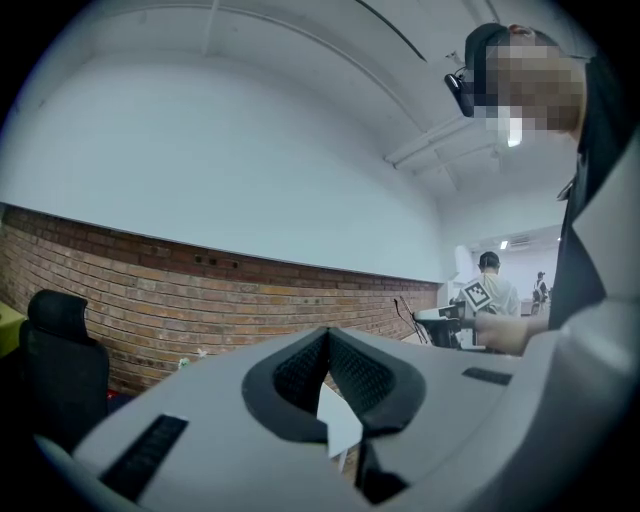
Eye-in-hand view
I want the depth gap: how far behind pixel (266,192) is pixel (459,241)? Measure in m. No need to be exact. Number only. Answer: 1.44
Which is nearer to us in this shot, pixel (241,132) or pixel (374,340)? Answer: pixel (374,340)
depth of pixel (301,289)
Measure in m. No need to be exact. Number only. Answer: 0.95
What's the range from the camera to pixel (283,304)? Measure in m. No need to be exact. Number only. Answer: 0.88
